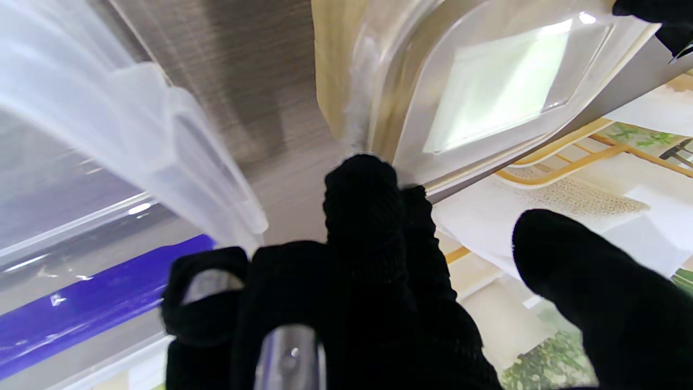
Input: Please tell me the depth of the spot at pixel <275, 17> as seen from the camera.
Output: The spot at pixel <275, 17> sits about 10.6 cm away.
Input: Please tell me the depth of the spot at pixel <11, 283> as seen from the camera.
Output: The spot at pixel <11, 283> sits about 13.5 cm away.
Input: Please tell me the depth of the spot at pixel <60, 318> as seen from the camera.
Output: The spot at pixel <60, 318> sits about 12.8 cm away.
